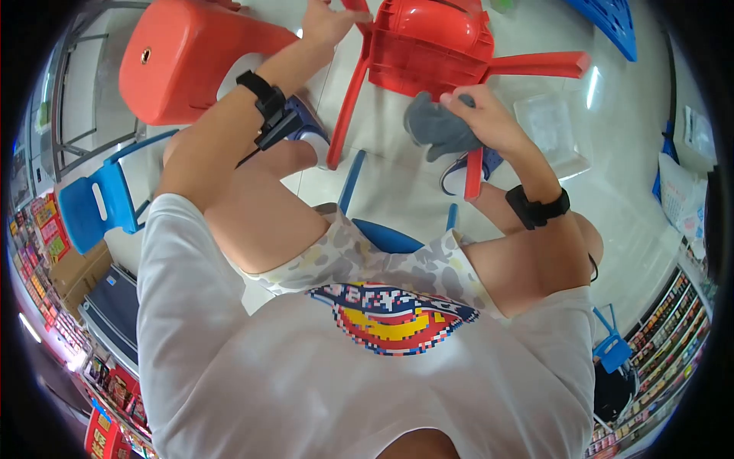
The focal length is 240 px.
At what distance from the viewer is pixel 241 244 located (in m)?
0.321

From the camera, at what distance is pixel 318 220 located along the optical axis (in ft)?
1.370

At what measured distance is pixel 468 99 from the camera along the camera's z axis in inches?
10.24

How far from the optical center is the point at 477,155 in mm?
526

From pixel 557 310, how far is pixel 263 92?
1.537ft

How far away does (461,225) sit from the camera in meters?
0.848

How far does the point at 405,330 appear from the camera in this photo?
276 millimetres

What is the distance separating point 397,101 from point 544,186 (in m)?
0.570

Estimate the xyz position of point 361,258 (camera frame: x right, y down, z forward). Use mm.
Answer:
(-9, 64, 461)

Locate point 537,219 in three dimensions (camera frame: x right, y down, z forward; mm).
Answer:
(236, -8, 258)

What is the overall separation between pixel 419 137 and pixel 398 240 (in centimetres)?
24.6

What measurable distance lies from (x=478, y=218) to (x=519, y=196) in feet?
1.704

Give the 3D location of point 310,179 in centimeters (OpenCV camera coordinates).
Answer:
(-19.3, -16.2, 79.5)

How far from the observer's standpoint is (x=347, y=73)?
2.079 ft

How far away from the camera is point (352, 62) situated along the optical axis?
611 millimetres

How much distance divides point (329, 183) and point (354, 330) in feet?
1.960

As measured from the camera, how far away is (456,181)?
0.728m

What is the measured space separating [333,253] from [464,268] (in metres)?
0.242
